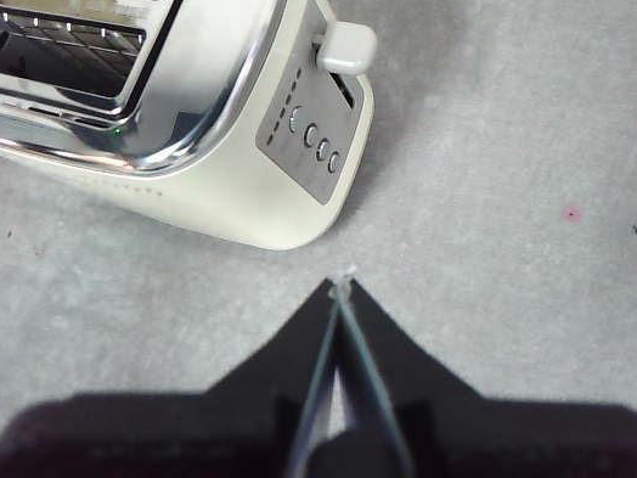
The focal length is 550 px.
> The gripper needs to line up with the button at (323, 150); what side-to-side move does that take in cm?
1.4 to the left
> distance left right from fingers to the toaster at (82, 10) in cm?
13.5 to the left
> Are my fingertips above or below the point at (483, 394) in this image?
above
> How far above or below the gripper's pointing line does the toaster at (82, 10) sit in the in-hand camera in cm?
5.3 up
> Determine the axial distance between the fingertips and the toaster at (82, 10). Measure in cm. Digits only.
18.9
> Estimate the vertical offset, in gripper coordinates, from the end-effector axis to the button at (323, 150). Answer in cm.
2.8 down
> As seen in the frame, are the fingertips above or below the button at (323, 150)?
below
